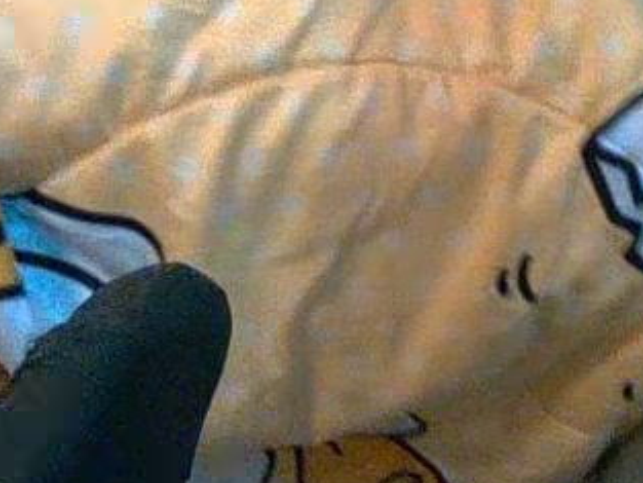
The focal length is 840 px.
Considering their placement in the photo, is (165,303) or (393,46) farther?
(393,46)

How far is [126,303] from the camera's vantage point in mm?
87

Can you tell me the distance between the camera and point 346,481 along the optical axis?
0.58 metres

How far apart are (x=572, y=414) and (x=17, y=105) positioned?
32.4cm

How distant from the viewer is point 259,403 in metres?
0.39

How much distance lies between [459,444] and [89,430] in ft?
1.58

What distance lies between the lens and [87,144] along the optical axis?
333 millimetres

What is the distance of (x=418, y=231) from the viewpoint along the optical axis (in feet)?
1.14

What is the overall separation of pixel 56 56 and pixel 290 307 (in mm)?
133

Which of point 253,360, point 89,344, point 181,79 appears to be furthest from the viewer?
point 253,360

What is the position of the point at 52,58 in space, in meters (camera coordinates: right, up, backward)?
(-0.098, 0.067, -0.322)

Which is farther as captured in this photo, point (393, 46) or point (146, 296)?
point (393, 46)

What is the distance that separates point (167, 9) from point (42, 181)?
86 mm

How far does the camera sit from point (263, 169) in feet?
1.08

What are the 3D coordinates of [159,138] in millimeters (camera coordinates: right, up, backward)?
(-60, 38, -327)

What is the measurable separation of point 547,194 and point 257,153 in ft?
0.40

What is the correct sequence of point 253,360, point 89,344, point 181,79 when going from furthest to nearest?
point 253,360
point 181,79
point 89,344

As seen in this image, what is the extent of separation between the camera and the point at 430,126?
1.086 feet

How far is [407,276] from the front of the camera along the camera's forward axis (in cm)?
35.7

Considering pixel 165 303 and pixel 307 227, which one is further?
pixel 307 227

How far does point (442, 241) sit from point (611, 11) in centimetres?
11.7

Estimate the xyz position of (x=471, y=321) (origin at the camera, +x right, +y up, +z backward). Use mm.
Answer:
(67, -37, -371)

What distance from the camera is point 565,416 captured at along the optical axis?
1.533ft
